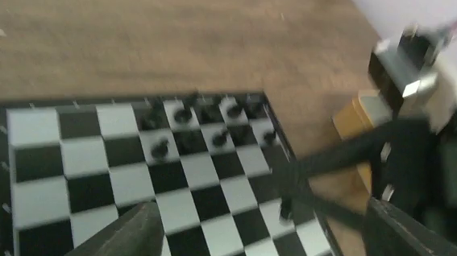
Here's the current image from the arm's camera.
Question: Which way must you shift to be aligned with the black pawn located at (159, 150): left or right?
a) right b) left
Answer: b

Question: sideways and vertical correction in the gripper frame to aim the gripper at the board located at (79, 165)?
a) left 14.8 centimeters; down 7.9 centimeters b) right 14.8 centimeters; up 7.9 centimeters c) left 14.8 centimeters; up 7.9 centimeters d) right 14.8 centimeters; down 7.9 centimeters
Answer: a

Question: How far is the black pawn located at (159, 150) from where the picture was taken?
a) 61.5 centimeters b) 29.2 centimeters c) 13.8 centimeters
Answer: b

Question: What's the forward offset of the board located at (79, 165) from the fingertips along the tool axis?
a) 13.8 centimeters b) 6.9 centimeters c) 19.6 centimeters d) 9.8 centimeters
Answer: a

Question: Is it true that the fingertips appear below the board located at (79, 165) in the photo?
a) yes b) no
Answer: a

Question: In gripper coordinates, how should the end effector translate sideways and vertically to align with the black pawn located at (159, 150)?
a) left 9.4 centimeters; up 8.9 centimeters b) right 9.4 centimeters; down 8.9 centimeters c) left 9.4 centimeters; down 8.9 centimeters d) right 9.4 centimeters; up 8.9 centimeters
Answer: c

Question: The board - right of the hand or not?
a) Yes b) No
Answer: b

